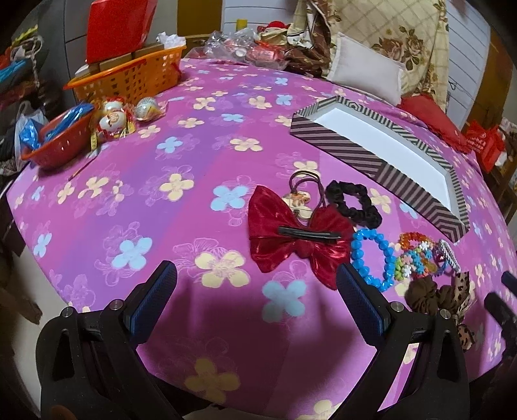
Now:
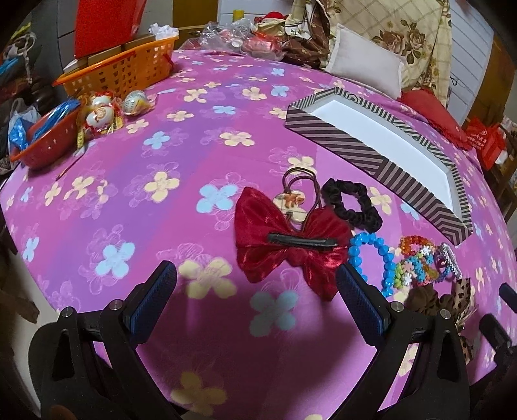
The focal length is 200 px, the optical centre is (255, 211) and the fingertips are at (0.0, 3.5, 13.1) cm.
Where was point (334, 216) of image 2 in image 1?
[337, 214]
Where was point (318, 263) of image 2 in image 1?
[323, 254]
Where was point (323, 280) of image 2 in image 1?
[329, 270]
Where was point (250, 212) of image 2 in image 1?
[262, 208]
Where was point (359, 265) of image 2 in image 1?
[361, 257]
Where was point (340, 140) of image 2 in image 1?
[342, 145]
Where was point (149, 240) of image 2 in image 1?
[166, 235]
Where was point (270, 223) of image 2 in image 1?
[280, 218]
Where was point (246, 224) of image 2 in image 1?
[258, 218]
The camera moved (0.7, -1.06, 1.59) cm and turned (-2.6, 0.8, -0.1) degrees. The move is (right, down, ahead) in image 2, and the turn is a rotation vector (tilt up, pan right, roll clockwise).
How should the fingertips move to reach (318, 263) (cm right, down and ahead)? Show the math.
In image 1: (323, 254)
Lens distortion: small
Corrected for the turn = (323, 254) rotated by (2.6, -0.8, 0.1) degrees = (319, 245)
Shift in y = 245 - 263 = -18 px
Pixels from centre = 245 - 211 = 34 px
Depth = (focal length * move down - pixels from centre * move ahead) / shift = (200 * (-1.06) - 34 * 1.59) / (-18) = (-212 - 54.06) / (-18) = -266.06 / (-18) = 14.8 cm
Right of the camera ≈ 4.9 cm
Down from the camera ≈ 4.1 cm
From the fingertips = (right, down, depth) - fingertips = (4.9, 4.1, 14.8) - (0.0, 3.5, 13.1) = (4.9, 0.6, 1.7) cm
Would closing now pinch that exact spot? maybe
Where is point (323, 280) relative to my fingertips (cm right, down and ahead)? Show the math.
In image 1: (329, 270)
Lens distortion: small
Corrected for the turn = (329, 270) rotated by (2.6, -0.8, 0.1) degrees = (325, 260)
Shift in y = 260 - 280 = -20 px
Pixels from centre = 260 - 211 = 49 px
Depth = (focal length * move down - pixels from centre * move ahead) / shift = (200 * (-1.06) - 49 * 1.59) / (-20) = (-212 - 77.91) / (-20) = -289.91 / (-20) = 14.5 cm
Right of the camera ≈ 5.4 cm
Down from the camera ≈ 5.5 cm
From the fingertips = (right, down, depth) - fingertips = (5.4, 5.5, 14.5) - (0.0, 3.5, 13.1) = (5.4, 2.0, 1.4) cm
Would closing now pinch that exact spot? no
